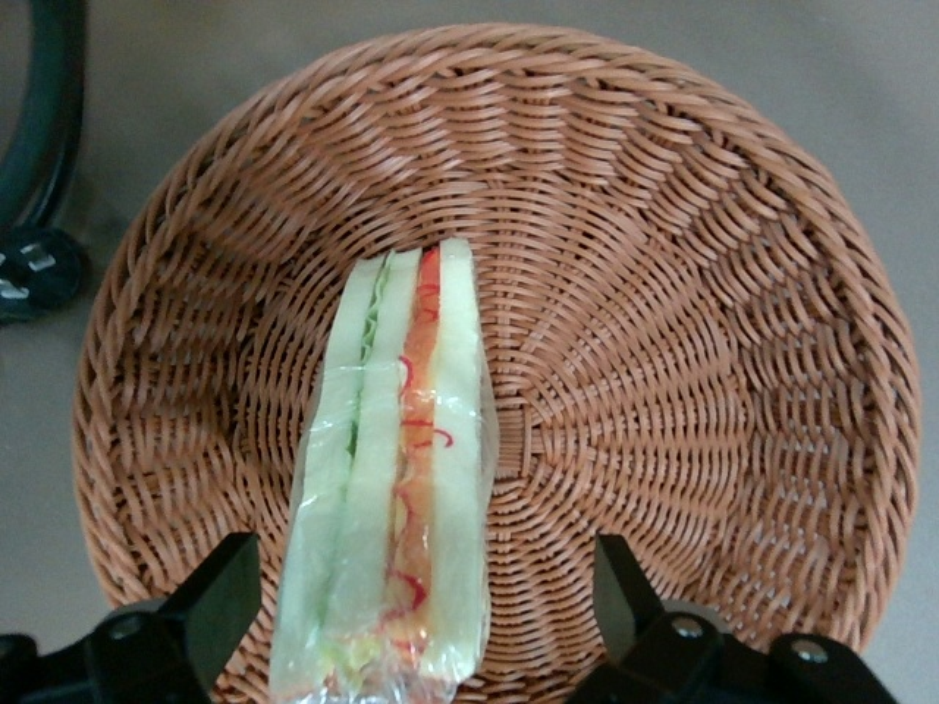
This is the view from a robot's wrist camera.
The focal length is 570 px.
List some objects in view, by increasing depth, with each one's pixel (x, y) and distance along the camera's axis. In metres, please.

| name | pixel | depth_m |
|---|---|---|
| wrapped sandwich | [383, 596] | 0.133 |
| brown wicker basket | [699, 354] | 0.230 |

